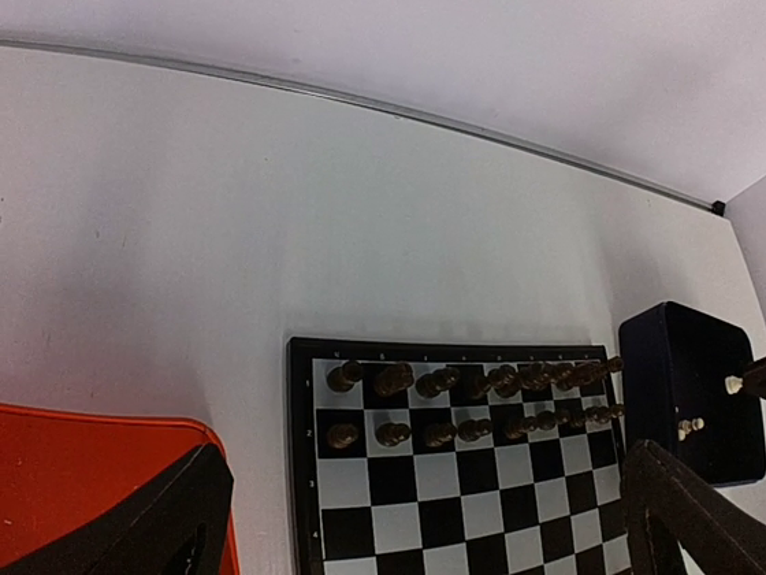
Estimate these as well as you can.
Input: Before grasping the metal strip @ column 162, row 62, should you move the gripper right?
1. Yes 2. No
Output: 2. No
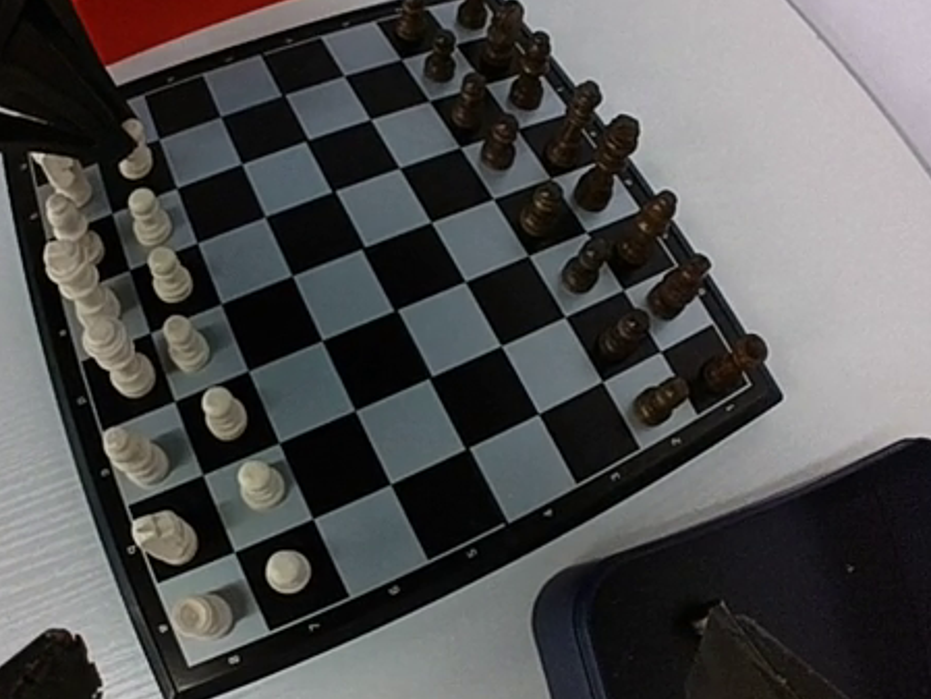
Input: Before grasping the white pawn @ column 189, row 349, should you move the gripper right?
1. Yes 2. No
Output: 2. No
